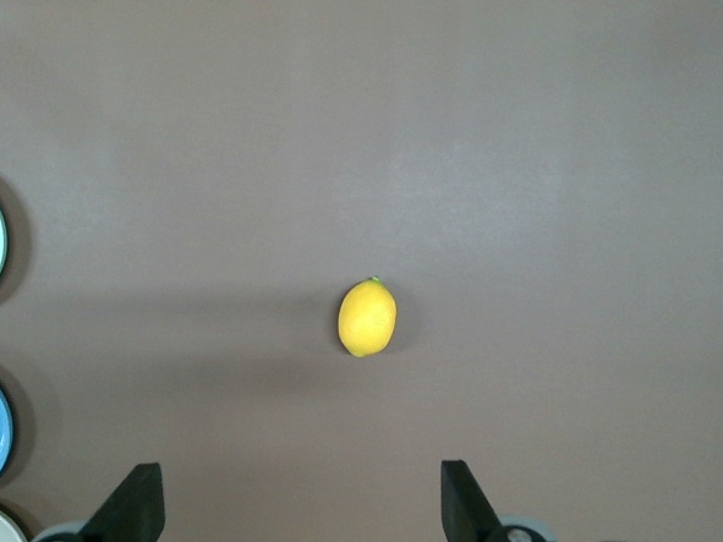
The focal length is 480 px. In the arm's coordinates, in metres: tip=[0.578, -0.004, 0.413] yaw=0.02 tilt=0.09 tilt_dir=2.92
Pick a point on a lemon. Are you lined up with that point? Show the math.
Lemon: at (368, 311)
Going straight down, the gripper lands at: (351, 318)
Offset right in the picture ≈ 0.019 m
Offset up in the picture ≈ 0.009 m
Picture right, in the arm's axes = (cos(yaw), sin(yaw)) = (cos(0.02), sin(0.02)) = (1.000, 0.020)
Picture up, in the arm's axes = (-sin(yaw), cos(yaw)) = (-0.020, 1.000)
Move = offset right × picture right + offset up × picture up = 0.019 × (1.000, 0.020) + 0.009 × (-0.020, 1.000) = (0.019, 0.009) m
Goal = tip + move = (0.578, -0.004) + (0.019, 0.009) = (0.597, 0.005) m
Distance to move = √(0.019² + 0.009²) = 0.021 m
Lined up (within 0.02 m)? 0.021 ≥ 0.02, so no
